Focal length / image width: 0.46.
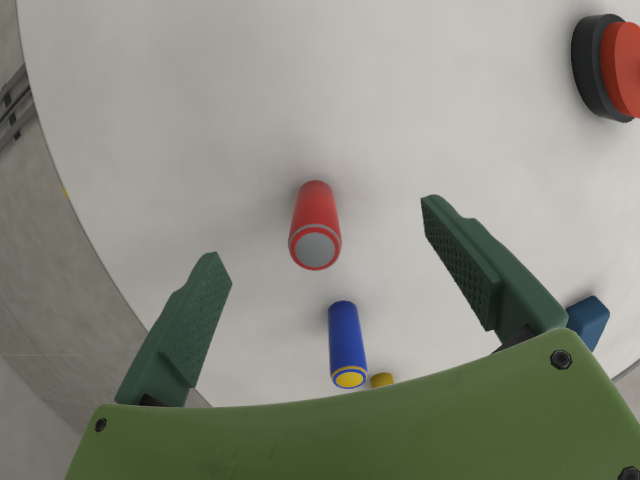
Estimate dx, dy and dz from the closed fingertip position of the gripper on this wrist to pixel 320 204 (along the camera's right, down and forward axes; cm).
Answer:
(0.0, -2.2, 1.9)

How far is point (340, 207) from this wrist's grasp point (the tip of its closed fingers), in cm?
7.7

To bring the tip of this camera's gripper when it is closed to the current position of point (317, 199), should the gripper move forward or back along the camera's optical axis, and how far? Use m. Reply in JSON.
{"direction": "forward", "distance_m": 0.025}

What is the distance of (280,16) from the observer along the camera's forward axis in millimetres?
153

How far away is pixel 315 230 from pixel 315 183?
6.8 cm

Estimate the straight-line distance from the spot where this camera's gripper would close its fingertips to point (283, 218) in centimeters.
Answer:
8.2

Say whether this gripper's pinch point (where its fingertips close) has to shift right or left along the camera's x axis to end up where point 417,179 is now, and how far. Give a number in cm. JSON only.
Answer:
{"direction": "right", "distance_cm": 7.2}

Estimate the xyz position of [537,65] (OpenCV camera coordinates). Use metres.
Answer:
(0.171, -0.137, 0.160)

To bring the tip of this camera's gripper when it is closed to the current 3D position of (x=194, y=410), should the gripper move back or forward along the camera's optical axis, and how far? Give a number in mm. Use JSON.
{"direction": "back", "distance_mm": 98}

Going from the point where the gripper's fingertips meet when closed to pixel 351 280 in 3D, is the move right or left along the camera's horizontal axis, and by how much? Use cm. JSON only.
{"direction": "right", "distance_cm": 2.7}

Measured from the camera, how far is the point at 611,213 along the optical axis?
218 millimetres

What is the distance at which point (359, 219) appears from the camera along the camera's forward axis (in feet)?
0.73

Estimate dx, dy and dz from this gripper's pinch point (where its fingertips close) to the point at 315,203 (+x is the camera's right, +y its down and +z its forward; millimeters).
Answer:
(-3, -22, 19)

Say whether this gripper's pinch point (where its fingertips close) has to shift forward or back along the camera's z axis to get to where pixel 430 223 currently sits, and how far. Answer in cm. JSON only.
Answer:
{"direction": "back", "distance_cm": 1.9}

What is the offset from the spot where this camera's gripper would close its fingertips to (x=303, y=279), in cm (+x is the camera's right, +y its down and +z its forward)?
(-1.4, 3.1, 10.1)

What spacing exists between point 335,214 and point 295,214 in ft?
0.07

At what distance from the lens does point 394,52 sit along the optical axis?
16.5 centimetres

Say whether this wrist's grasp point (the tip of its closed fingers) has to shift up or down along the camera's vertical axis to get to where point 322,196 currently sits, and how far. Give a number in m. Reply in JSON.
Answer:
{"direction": "up", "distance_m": 0.028}

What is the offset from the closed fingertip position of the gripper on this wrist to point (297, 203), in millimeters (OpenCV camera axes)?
(-14, -24, 34)
